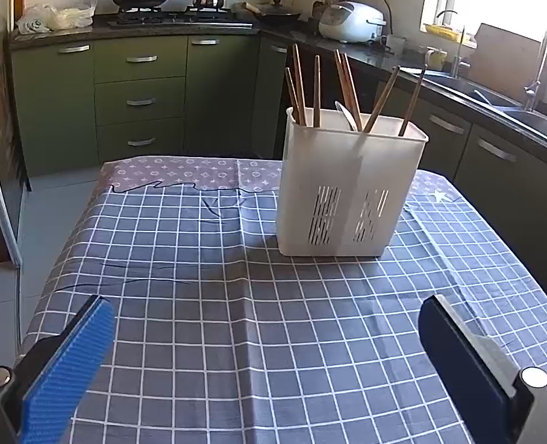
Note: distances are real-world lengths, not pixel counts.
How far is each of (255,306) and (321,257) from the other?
0.369ft

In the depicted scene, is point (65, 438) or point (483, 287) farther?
point (483, 287)

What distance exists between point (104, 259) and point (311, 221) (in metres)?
0.231

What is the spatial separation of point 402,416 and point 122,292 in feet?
0.932

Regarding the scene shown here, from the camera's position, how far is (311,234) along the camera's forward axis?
408 mm

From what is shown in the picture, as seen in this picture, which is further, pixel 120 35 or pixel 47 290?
pixel 120 35

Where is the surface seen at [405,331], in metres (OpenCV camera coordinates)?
(0.132, 0.111, 0.347)

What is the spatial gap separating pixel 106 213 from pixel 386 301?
1.170 feet

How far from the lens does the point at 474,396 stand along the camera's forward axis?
0.075 metres

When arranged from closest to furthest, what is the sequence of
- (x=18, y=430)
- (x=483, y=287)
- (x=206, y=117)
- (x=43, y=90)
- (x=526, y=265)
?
(x=18, y=430), (x=483, y=287), (x=526, y=265), (x=43, y=90), (x=206, y=117)

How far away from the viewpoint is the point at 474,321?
1.173 feet

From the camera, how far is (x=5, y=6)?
1.117 metres

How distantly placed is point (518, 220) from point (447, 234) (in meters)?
0.527

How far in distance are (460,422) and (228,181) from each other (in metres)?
0.441

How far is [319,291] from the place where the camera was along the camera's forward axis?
0.383 metres

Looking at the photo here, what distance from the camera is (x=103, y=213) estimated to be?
1.467ft

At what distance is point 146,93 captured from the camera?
1.680 m

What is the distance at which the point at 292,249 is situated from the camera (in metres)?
0.420

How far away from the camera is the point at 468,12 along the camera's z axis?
53.62 inches

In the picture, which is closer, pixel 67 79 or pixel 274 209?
pixel 274 209

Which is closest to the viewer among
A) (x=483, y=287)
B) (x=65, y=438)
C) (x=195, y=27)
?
(x=65, y=438)

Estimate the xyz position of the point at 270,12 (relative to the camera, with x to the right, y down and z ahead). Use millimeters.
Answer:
(-14, -1164, 1835)

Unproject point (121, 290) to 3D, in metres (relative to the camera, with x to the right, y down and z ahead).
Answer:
(-0.152, 0.070, 0.347)
